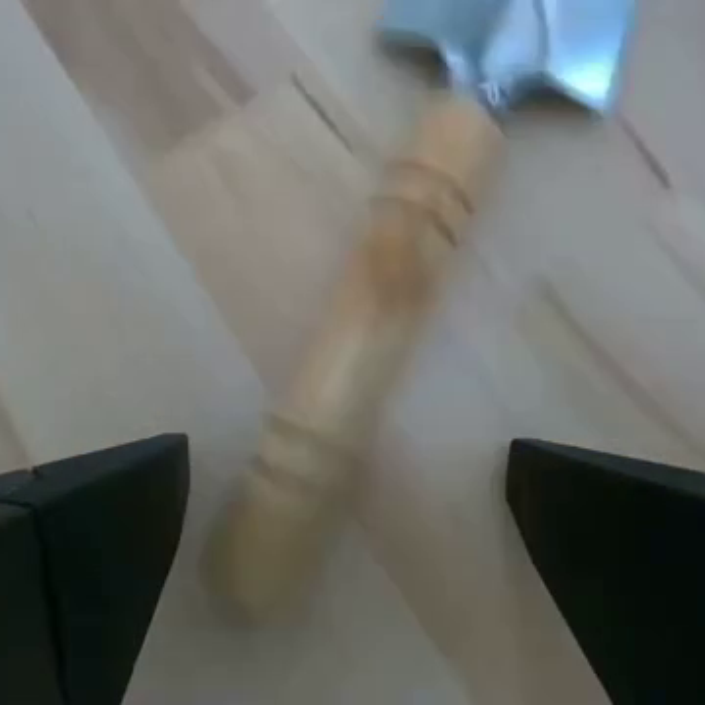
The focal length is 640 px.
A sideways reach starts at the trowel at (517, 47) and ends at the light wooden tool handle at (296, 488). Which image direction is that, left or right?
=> left
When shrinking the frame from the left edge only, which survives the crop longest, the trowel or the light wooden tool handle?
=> the trowel
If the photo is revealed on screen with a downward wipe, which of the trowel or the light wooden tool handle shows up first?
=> the trowel
